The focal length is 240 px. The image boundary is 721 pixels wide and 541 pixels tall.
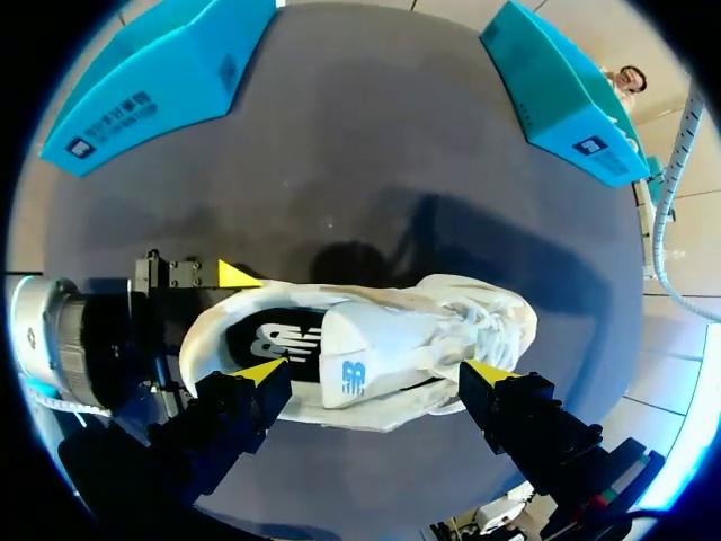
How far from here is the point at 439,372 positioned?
0.461 ft

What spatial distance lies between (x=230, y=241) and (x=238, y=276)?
0.191 feet

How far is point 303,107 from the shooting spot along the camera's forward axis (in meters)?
0.204

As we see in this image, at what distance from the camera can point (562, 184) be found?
11.03 inches

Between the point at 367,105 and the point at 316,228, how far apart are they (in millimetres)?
157

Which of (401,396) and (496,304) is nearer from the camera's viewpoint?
(401,396)

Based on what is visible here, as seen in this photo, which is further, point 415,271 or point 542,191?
point 542,191

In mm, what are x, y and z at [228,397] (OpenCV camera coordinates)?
(-50, 40, 61)

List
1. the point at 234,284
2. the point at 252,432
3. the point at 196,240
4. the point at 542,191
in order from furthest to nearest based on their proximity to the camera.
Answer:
the point at 542,191 → the point at 196,240 → the point at 234,284 → the point at 252,432

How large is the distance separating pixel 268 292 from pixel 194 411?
80 mm

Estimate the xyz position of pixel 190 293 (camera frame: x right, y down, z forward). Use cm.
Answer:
(-18.3, 1.6, 18.2)

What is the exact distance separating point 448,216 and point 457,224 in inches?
0.51

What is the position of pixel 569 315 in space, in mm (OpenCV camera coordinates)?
(304, 60, 279)

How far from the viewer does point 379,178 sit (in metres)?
0.220

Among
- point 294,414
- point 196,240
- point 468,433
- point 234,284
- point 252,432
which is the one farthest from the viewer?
point 468,433

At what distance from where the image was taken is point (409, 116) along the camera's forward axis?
0.227 m

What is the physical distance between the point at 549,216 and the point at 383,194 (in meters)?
0.247

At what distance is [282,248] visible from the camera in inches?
7.95

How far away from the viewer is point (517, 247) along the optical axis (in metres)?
0.254

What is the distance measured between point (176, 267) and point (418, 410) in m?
0.193

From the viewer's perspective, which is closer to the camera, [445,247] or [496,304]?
[496,304]

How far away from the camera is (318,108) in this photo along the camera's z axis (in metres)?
0.207

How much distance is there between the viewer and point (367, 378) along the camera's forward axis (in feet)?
0.410
